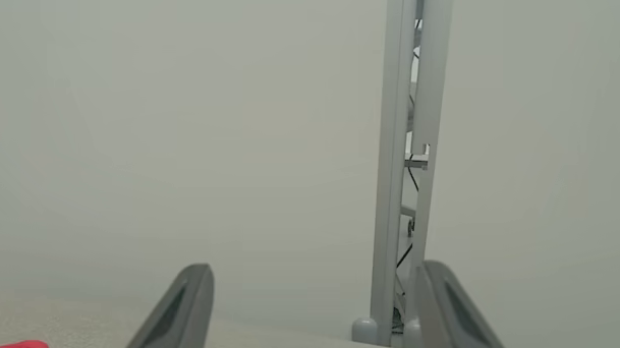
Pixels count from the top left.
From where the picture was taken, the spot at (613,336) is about 0.640 metres away.
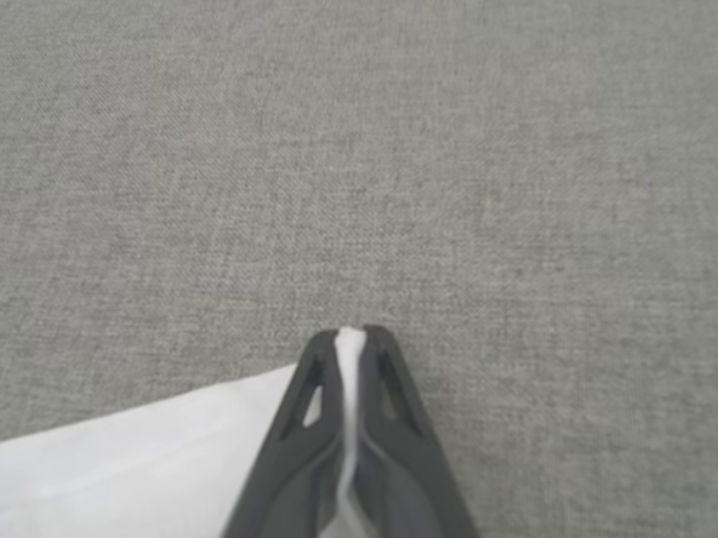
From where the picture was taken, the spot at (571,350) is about 0.083 metres away.
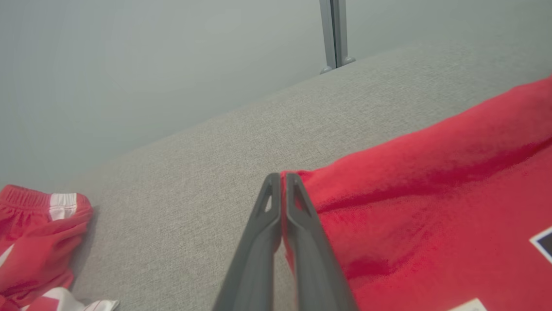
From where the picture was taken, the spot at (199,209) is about 0.210 metres away.
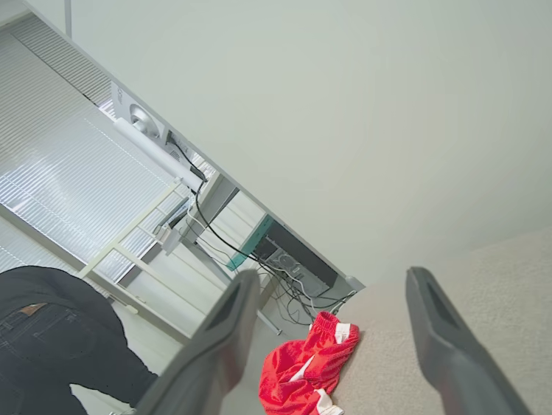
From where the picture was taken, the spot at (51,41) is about 2.534 metres away.
